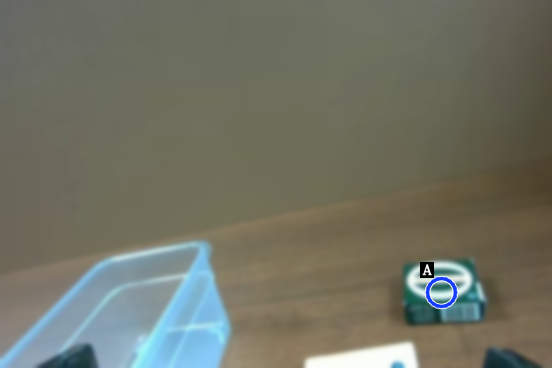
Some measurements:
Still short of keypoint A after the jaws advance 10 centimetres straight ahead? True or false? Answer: True.
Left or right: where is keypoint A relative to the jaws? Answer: Right.
